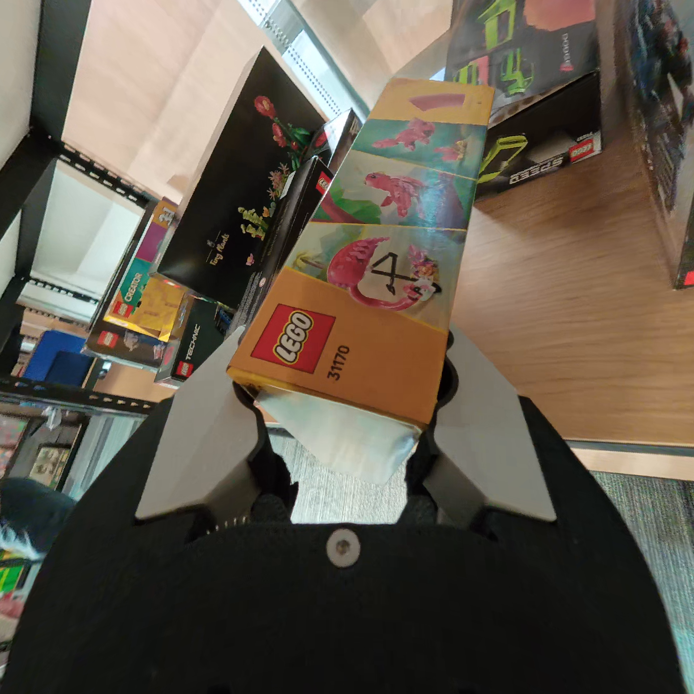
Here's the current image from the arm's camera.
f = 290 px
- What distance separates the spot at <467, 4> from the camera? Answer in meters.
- 0.381 meters
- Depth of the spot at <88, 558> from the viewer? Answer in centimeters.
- 5.1 centimeters
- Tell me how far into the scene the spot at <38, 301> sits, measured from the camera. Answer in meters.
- 1.857 meters
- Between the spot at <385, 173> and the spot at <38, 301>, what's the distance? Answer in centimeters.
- 263.5 centimeters
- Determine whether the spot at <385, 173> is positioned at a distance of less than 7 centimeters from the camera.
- no
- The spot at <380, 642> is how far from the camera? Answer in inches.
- 1.6 inches
